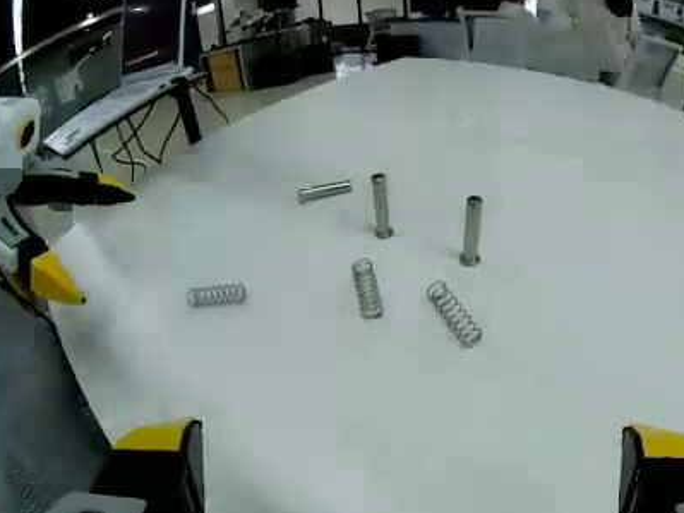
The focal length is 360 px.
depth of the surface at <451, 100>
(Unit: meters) 0.636 meters.
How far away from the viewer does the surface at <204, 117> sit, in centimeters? 379.7 centimeters.
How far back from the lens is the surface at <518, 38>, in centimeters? 98.1 centimeters.
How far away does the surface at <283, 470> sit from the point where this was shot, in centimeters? 17.5 centimeters.
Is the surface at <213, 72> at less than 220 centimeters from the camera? Nope.
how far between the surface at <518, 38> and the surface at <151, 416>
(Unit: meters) 1.363 meters.
